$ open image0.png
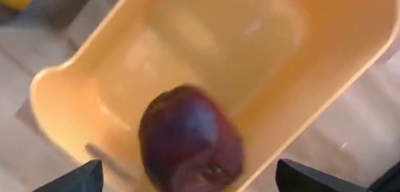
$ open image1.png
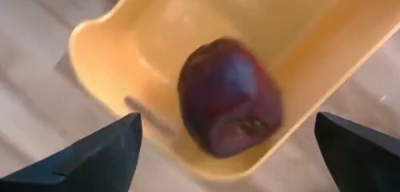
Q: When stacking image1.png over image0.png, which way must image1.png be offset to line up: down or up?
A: down
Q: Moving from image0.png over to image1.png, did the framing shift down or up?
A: down
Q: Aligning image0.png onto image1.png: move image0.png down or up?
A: up
